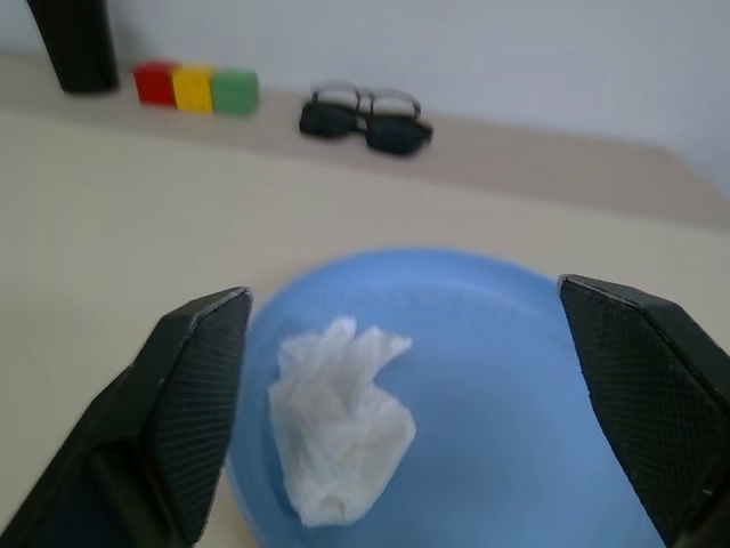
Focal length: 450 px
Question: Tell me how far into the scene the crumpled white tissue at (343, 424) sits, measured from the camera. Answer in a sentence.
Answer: The camera is separated from the crumpled white tissue at (343, 424) by 186 millimetres.

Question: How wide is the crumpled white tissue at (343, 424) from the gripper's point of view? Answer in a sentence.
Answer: From the image, the width of the crumpled white tissue at (343, 424) is estimated at 60 millimetres.

